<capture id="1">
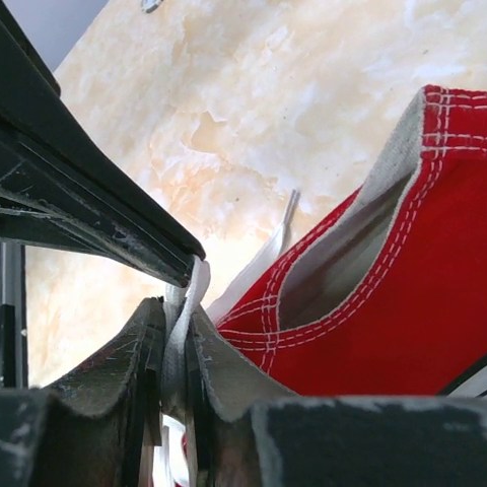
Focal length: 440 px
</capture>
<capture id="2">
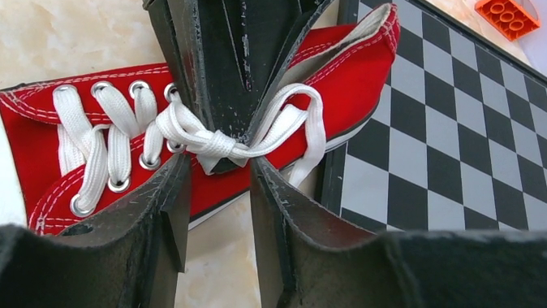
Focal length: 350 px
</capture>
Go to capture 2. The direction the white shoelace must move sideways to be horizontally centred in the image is right.
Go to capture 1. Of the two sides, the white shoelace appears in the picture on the left.
